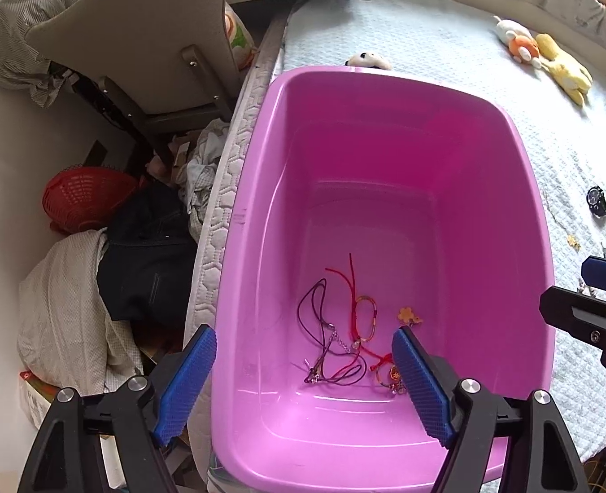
Seen from the camera, the spot at (411, 445) lies at a depth of 180 millimeters.
From the viewpoint of this photo, the spot at (166, 96) is 569 millimeters away.
From where the picture was taken, the spot at (167, 163) is about 840 millimeters away.
Between the spot at (338, 144) and the spot at (166, 96), the distance is 536 millimeters.
The camera's distance to the spot at (159, 138) comes out to 754 millimeters.
